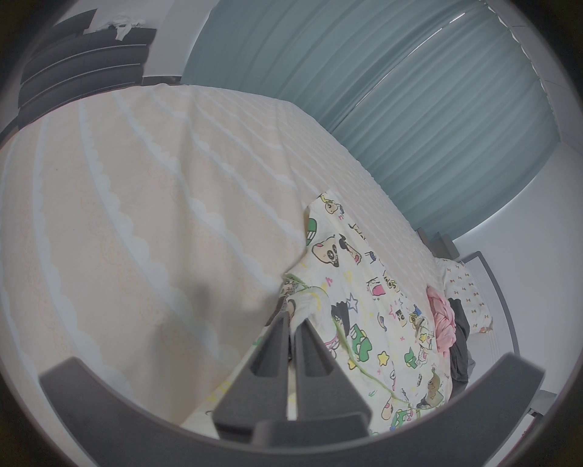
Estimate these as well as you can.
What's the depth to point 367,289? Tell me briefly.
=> 23.4 centimeters.
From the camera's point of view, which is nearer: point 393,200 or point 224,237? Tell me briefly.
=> Point 224,237, by the look of it.
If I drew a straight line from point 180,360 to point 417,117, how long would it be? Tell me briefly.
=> Estimated: 154.1 centimeters.
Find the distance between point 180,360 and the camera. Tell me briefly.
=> The depth is 7.3 centimeters.
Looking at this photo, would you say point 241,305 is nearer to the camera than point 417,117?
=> Yes.
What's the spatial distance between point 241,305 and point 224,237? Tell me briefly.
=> Roughly 6.4 centimeters.
